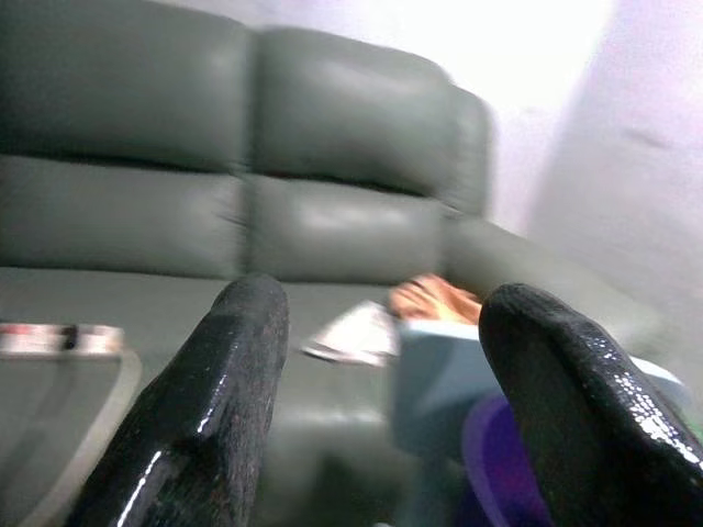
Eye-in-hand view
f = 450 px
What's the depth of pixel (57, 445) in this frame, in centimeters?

It's 54.4 cm away.

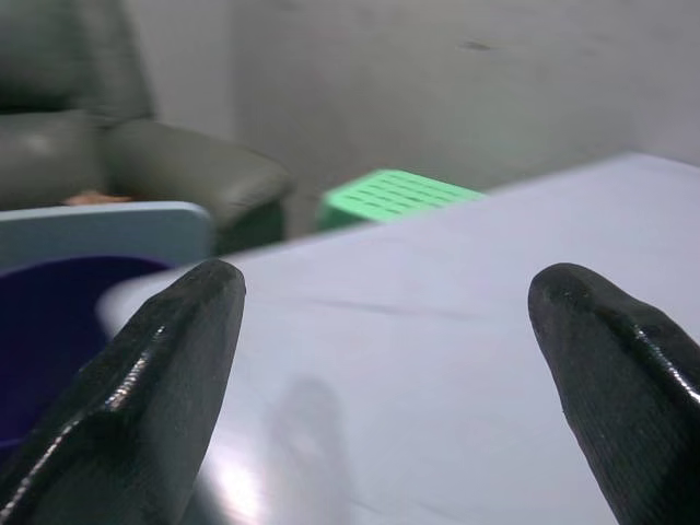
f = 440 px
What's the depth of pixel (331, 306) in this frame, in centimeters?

It's 23.2 cm away.

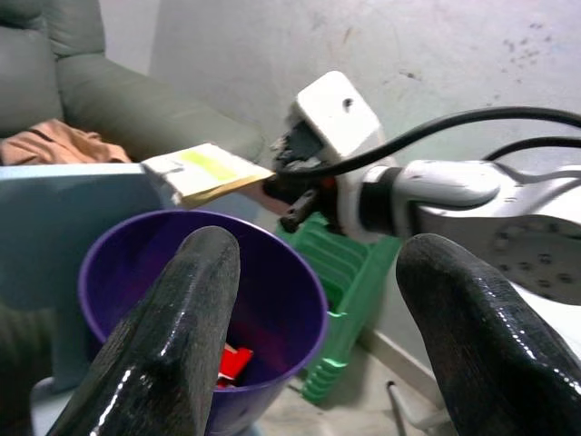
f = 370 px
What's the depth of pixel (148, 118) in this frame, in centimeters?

It's 85.1 cm away.

